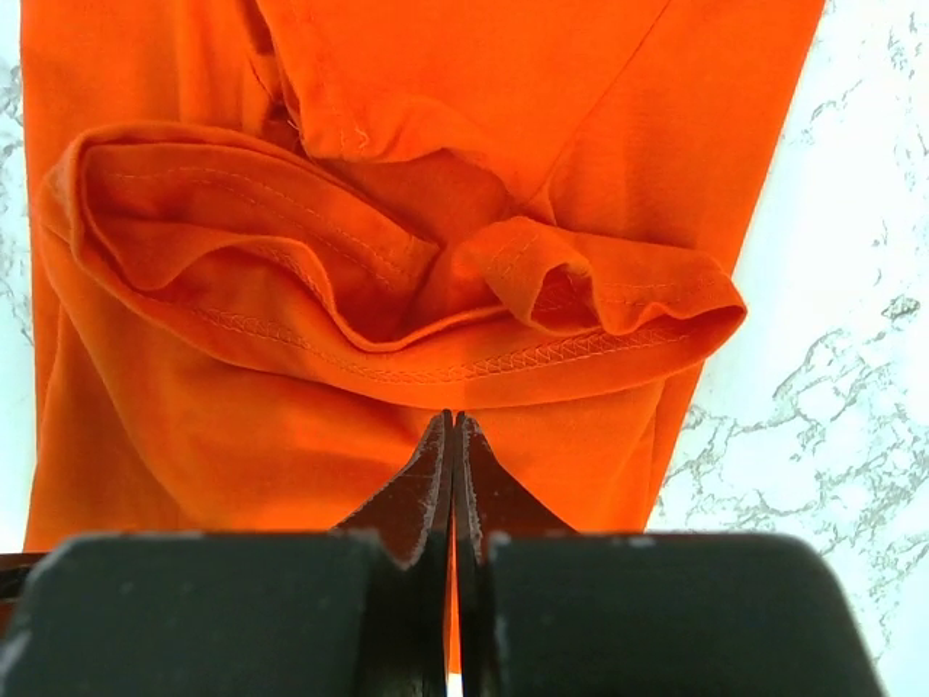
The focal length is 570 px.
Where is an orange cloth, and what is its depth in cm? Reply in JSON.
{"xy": [330, 221], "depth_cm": 17.5}
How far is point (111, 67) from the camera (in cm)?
17.7
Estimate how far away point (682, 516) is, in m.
0.22
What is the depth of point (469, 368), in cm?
17.0
